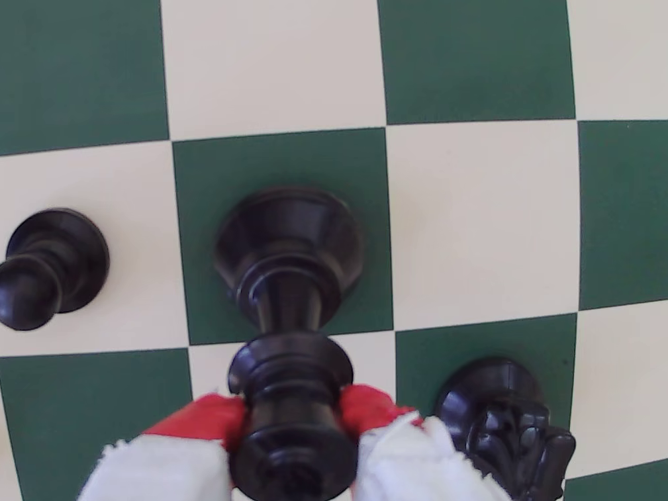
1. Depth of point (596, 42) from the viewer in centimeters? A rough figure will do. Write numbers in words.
Fourteen centimetres
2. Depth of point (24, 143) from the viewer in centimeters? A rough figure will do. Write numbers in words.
Fourteen centimetres
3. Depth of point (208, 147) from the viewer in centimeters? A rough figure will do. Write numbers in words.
Fourteen centimetres
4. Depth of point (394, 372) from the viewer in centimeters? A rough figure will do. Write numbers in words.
Fifteen centimetres
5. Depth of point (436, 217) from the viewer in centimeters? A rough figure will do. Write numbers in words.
Fifteen centimetres
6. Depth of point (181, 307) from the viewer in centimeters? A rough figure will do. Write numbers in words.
Fifteen centimetres
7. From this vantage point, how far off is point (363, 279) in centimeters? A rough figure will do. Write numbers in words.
Fifteen centimetres
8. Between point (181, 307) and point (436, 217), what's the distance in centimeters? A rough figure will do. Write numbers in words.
Five centimetres
